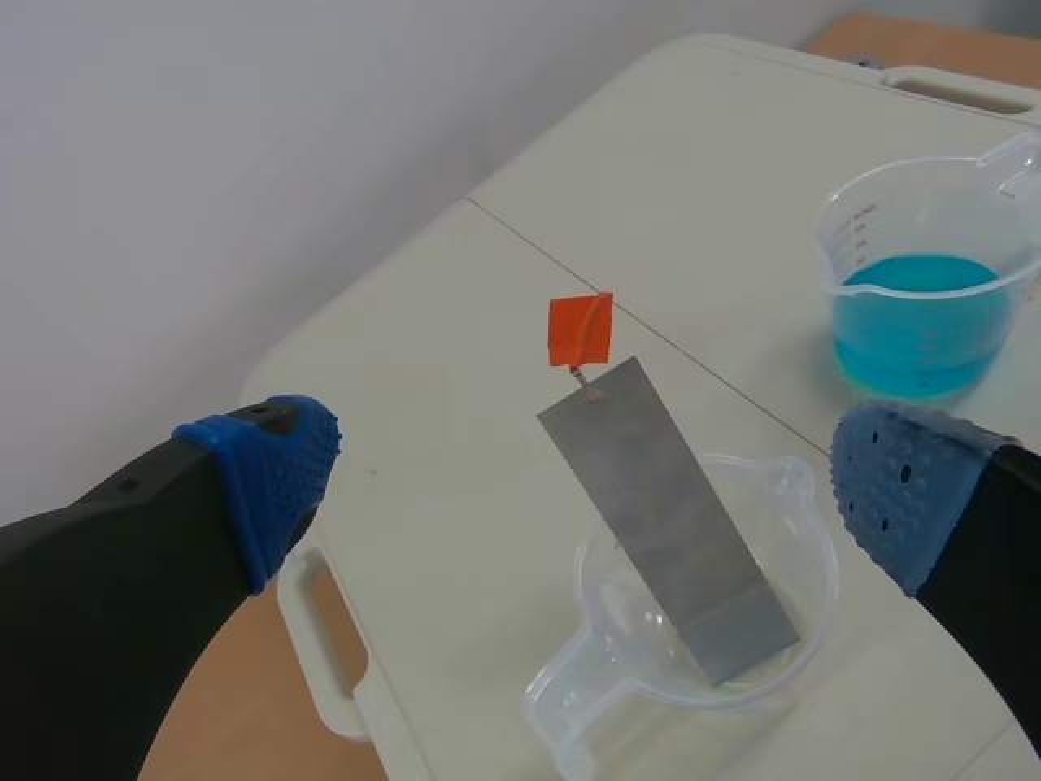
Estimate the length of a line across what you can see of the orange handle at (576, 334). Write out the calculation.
True span ≈ 2.1 cm
Edges: (548, 334), (610, 334)
Span in pixels = 610 − 548 = 62 px
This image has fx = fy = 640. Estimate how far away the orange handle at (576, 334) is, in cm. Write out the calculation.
Distance from the camera = focal length × true span ÷ span in pixels = 640 × 2.1 ÷ 62 = 21.7 cm
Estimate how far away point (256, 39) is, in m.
0.547
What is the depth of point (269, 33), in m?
0.550
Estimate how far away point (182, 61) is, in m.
0.527
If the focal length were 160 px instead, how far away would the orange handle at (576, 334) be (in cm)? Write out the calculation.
Distance from the camera = focal length × true span ÷ span in pixels = 160 × 2.1 ÷ 62 = 5.4 cm
